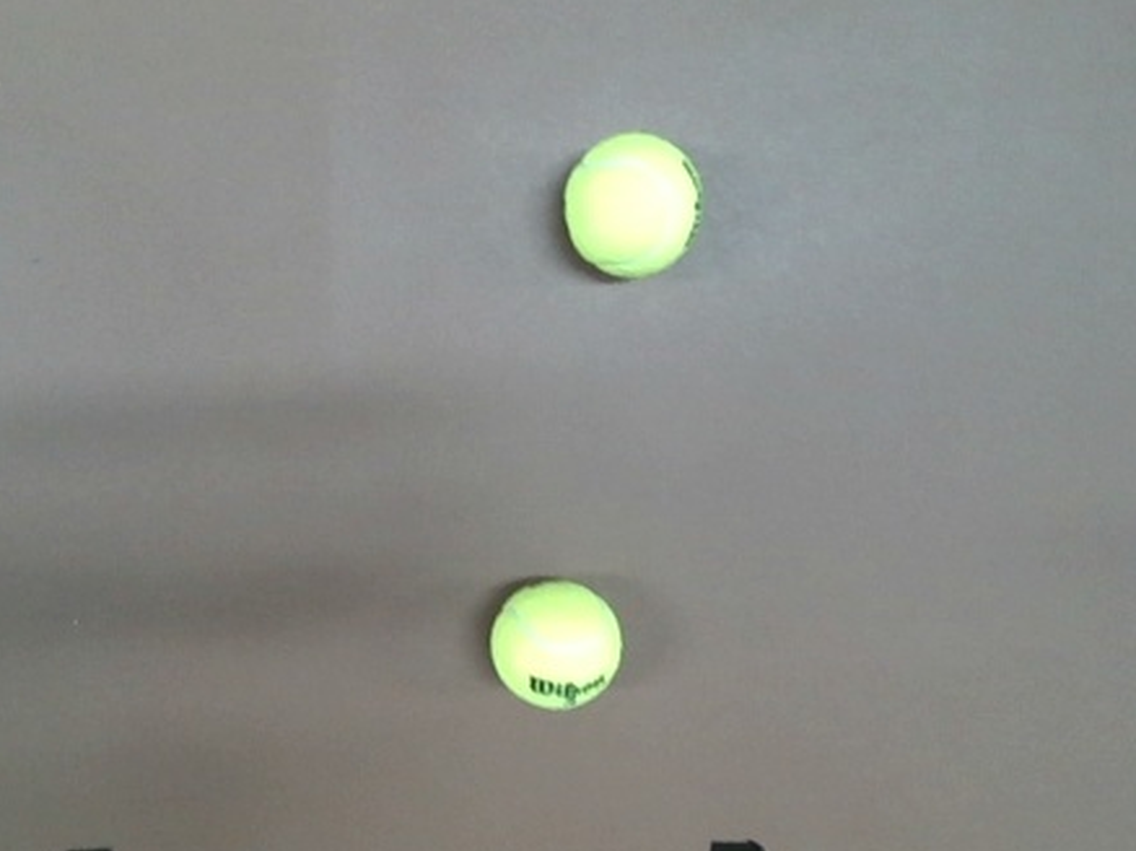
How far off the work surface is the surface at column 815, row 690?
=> ~0.0 cm.
